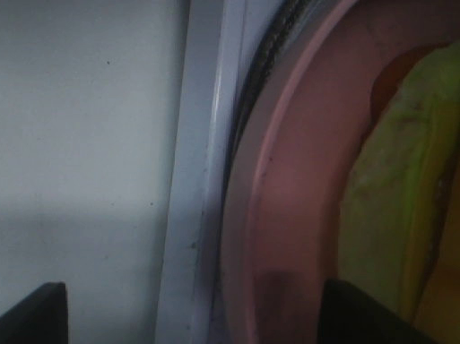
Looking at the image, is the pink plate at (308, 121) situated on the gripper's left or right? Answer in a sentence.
In the photo, the pink plate at (308, 121) is found to the right of the gripper.

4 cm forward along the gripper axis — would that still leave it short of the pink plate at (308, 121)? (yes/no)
Yes.

